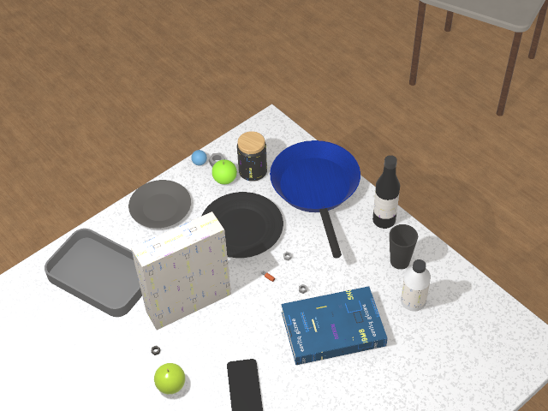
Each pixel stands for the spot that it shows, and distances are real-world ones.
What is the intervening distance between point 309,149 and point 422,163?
3.737 feet

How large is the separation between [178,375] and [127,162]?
1.674 meters

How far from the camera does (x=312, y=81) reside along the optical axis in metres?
3.883

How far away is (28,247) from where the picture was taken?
132.63 inches

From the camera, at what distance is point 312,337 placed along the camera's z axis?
215.9 cm

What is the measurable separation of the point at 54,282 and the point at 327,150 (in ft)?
2.638

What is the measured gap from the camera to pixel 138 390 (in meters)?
2.124

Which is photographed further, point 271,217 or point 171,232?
point 271,217

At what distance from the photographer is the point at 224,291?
225.7 cm

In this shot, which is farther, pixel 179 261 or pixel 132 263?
pixel 132 263

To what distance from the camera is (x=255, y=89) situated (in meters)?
3.861

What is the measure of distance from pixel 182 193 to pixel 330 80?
61.82 inches

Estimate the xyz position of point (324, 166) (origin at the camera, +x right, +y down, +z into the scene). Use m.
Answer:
(0.139, -0.106, 2.534)

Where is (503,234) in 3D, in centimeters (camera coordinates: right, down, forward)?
(82.9, 10.3, 336.0)

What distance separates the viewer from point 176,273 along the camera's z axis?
6.898 ft

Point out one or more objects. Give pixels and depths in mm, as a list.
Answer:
- plate [159, 204]: 2463 mm
- book [333, 325]: 2178 mm

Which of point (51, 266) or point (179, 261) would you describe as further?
point (51, 266)

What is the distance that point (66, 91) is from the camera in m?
3.880
